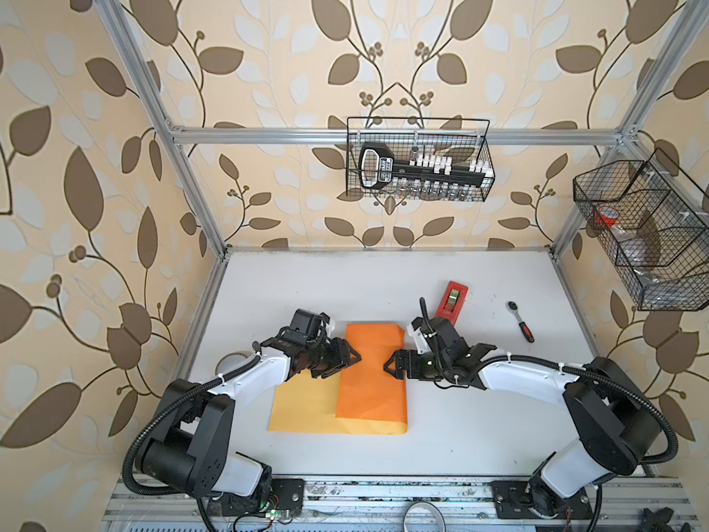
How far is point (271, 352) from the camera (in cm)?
63.2
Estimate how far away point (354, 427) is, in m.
0.840
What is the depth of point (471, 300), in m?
1.094
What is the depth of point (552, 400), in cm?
51.8
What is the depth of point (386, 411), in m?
0.814
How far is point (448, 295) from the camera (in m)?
1.011
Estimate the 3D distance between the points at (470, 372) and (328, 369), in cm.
31.3
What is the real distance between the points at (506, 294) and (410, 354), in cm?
47.9
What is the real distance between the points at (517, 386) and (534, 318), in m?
0.536
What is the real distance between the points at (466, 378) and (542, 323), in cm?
50.9
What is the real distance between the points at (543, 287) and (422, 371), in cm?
58.2
